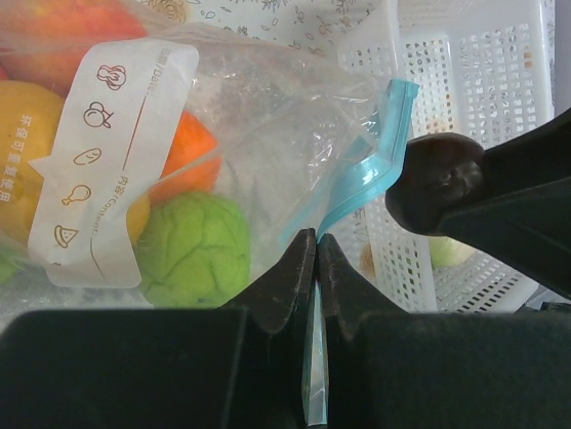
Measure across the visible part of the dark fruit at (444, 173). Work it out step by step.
Physical span ≈ 6.2 cm
Endpoints: (419, 233), (461, 136)
Apparent span = √((461 - 419)² + (233 - 136)²) = 106 px
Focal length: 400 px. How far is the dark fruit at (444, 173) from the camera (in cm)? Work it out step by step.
Distance = focal length · physical span / apparent span = 400 · 6.2 / 106 = 23.4 cm
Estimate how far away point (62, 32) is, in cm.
21.8
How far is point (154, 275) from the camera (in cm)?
21.1
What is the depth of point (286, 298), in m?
0.084
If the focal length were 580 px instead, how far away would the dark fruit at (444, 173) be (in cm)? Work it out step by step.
Distance = focal length · physical span / apparent span = 580 · 6.2 / 106 = 33.9 cm
